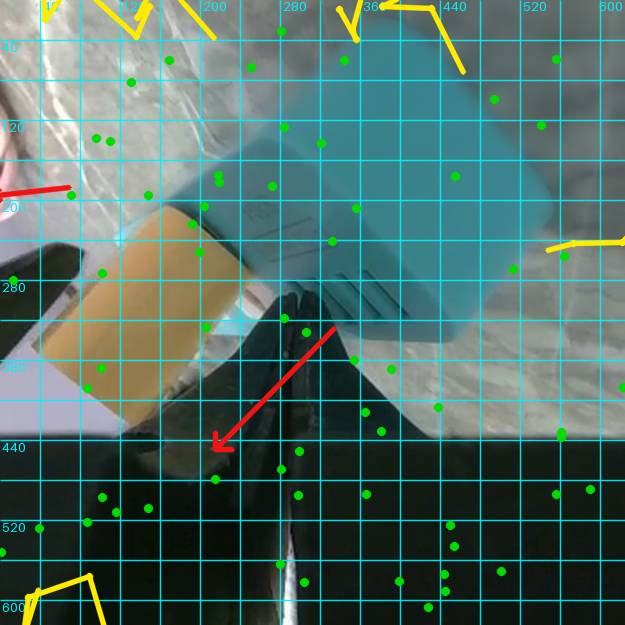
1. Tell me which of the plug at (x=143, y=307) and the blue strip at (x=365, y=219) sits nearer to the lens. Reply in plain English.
The blue strip sits closer.
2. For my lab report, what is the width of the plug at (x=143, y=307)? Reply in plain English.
Around 2.7 centimeters across.
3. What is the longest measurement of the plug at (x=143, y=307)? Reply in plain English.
It comes to about 4.1 centimeters.
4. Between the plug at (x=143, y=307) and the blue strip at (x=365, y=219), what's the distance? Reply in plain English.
I'd say 6.3 centimeters.
